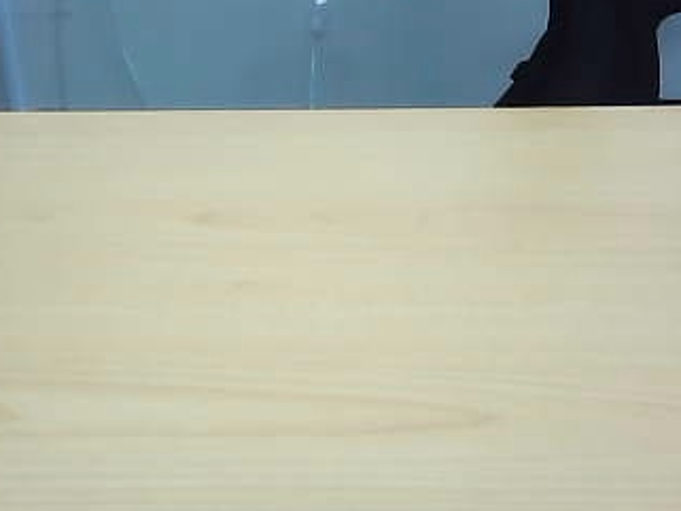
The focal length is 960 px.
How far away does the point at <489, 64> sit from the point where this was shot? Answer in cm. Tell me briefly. Around 198.6 centimetres.
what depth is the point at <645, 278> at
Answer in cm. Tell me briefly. 50.0 centimetres from the camera.
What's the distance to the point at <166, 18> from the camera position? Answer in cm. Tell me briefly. Roughly 193.9 centimetres from the viewpoint.
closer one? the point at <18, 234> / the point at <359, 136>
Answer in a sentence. The point at <18, 234> is in front.
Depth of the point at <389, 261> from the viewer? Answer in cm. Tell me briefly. Maybe 51.5 centimetres.
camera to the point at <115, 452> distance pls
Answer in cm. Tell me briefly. Close to 36.9 centimetres.
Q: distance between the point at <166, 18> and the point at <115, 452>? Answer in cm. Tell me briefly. Just about 168.7 centimetres.
